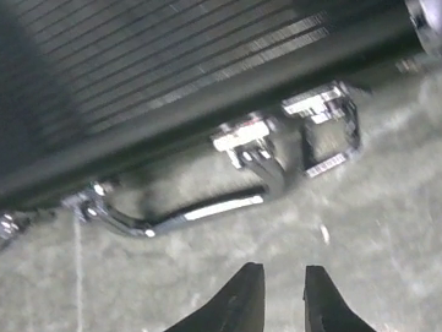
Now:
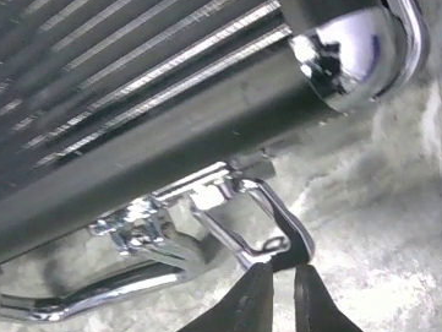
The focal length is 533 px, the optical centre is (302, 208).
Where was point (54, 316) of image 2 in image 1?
[149, 232]
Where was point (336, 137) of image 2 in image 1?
[393, 97]
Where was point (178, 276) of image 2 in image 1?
[261, 196]
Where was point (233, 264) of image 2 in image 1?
[302, 192]
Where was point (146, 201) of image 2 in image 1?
[263, 123]
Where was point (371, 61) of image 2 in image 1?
out of view
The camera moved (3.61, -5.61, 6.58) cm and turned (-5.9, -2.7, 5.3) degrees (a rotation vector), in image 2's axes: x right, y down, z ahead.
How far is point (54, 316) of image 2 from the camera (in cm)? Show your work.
Match in image 1: (149, 232)
Lens distortion: small
With the camera's turn undone = (149, 232) rotated by (5.9, 2.7, -5.3) degrees = (176, 190)
Disparity in y = 190 - 316 = -126 px
Pixels from centre = 190 - 208 = -18 px
Depth = (focal length * move down - pixels from centre * move ahead) / disparity = (533 * (-5.61) - (-18) * 6.58) / (-126) = (-2990.13 - (-118.44)) / (-126) = -2871.69 / (-126) = 22.8 cm
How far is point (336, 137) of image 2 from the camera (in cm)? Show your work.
Match in image 1: (393, 97)
Lens distortion: small
With the camera's turn undone = (393, 97) rotated by (5.9, 2.7, -5.3) degrees = (408, 28)
Disparity in y = 28 - 137 = -109 px
Pixels from centre = 28 - 208 = -180 px
Depth = (focal length * move down - pixels from centre * move ahead) / disparity = (533 * (-5.61) - (-180) * 6.58) / (-109) = (-2990.13 - (-1184.4)) / (-109) = -1805.73 / (-109) = 16.6 cm
